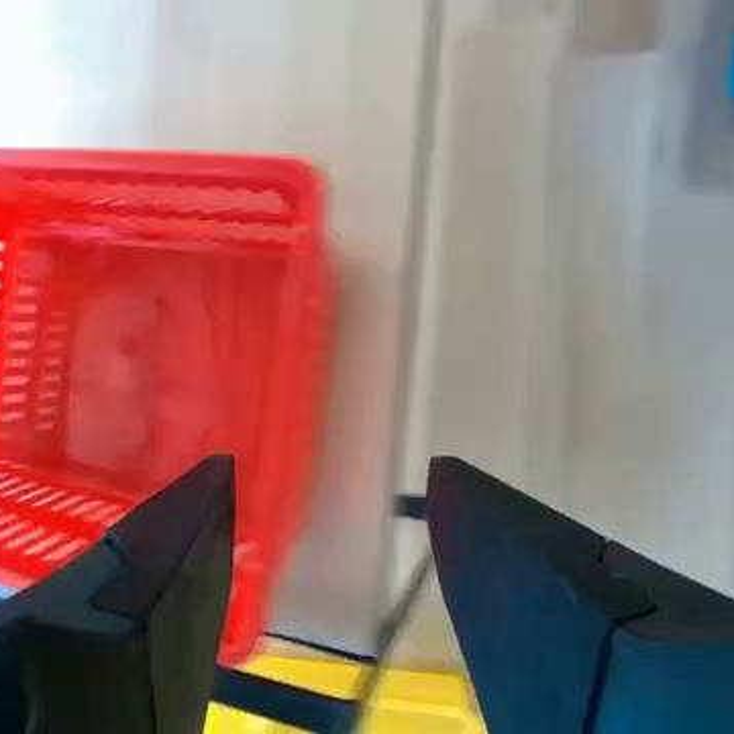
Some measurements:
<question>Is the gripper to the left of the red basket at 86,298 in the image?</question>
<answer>no</answer>
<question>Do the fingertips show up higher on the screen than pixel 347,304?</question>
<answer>no</answer>
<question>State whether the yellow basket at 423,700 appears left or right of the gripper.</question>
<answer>right</answer>
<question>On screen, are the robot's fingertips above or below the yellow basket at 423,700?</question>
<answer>above</answer>
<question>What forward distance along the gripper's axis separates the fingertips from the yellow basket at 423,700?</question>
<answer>12.9 centimeters</answer>
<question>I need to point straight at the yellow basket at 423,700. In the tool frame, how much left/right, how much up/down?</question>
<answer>5.1 centimeters to the right, then 18.1 centimeters down</answer>
